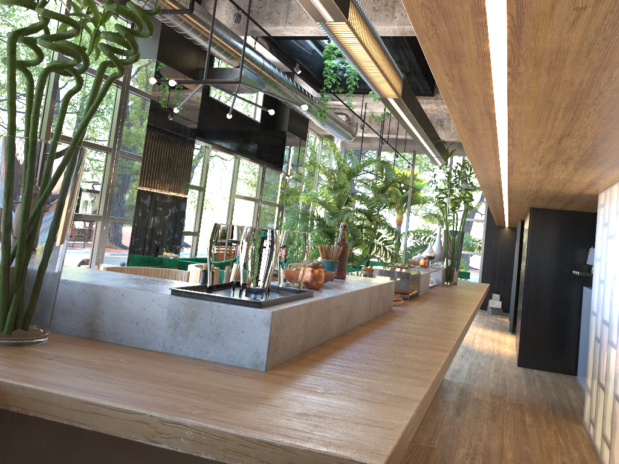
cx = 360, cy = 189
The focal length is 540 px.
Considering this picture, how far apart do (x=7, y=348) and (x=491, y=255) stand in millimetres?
12338

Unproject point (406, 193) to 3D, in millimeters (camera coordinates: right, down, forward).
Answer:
(1184, 117, 13871)

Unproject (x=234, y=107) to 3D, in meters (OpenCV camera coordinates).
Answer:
(-2.13, -1.38, 9.03)

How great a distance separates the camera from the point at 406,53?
24.8 ft

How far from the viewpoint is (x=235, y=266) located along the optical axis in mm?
1509

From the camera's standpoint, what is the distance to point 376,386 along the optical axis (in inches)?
52.3

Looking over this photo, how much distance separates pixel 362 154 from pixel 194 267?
11117 mm

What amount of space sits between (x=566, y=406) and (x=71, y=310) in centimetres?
491

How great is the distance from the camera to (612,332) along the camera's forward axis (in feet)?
12.4

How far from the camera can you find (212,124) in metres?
8.30

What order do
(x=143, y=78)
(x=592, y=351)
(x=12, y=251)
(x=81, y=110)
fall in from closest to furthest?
(x=12, y=251) → (x=592, y=351) → (x=81, y=110) → (x=143, y=78)

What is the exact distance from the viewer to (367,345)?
1.82 metres

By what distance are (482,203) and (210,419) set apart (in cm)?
1278

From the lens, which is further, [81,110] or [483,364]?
[483,364]

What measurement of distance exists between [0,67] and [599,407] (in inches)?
234

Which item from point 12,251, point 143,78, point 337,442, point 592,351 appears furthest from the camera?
point 143,78

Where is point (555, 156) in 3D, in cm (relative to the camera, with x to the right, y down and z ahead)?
(120, -20, 329)

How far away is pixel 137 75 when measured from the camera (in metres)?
6.51

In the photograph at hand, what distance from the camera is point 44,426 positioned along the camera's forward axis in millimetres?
1514

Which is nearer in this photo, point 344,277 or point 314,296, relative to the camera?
point 314,296

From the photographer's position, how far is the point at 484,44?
1617 millimetres

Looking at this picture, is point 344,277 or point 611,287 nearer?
point 344,277

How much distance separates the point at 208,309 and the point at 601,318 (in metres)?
3.70
